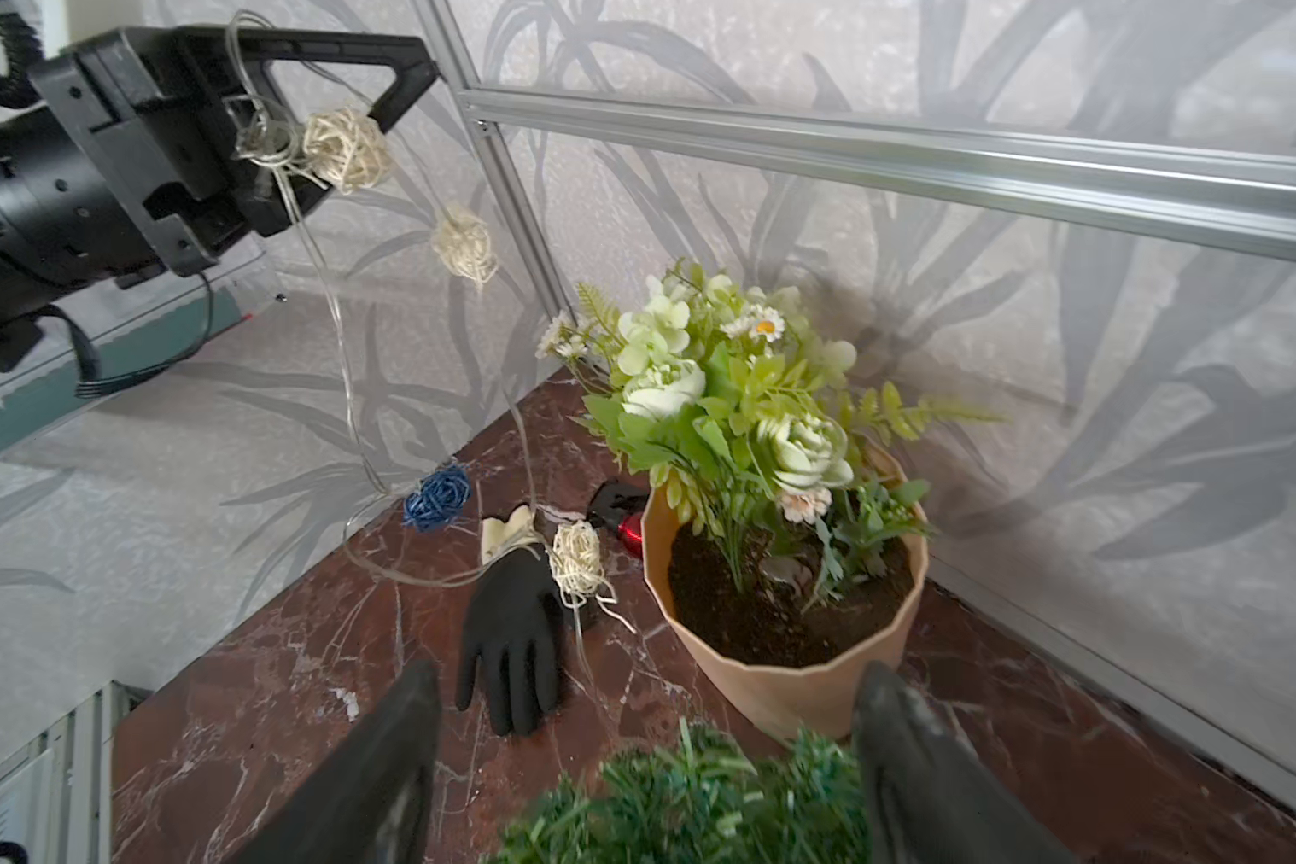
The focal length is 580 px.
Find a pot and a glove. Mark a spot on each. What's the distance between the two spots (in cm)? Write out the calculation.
Pot: at (783, 698), depth: about 36.9 cm
Glove: at (510, 623), depth: about 58.7 cm
Difference across the image: about 23.0 cm
Depth difference = 58.7 - 36.9 = 21.8 cm
Straight-line distance = sqrt(difference across the image^2 + depth difference^2) = sqrt(23.0^2 + 21.8^2) = 31.7 cm
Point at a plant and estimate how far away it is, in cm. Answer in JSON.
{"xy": [691, 805], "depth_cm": 20.3}
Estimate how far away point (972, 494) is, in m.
0.489
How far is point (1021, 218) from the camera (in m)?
0.336
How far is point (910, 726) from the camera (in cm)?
7.7
